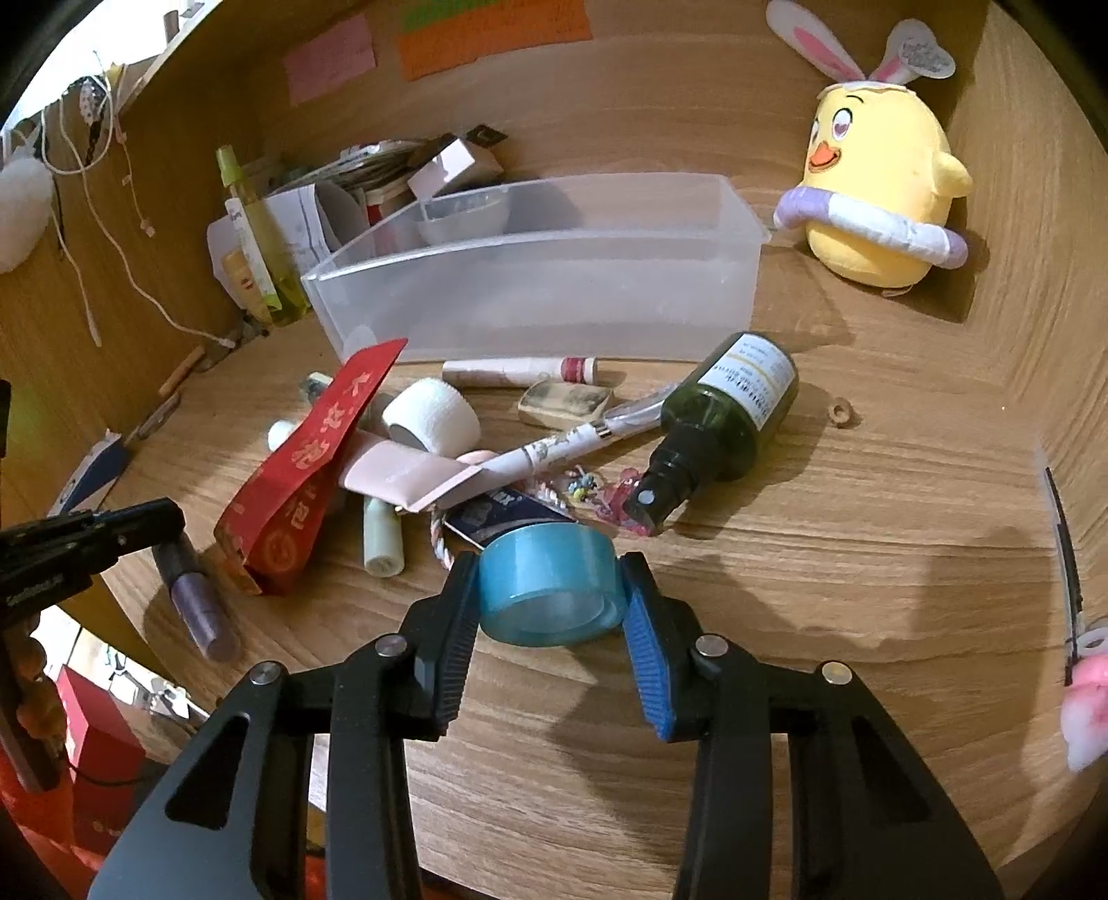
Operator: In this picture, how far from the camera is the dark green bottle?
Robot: 13.4 cm.
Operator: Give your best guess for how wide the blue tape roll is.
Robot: 3.5 cm.
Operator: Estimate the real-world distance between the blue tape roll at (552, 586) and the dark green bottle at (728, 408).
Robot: 8.5 cm.
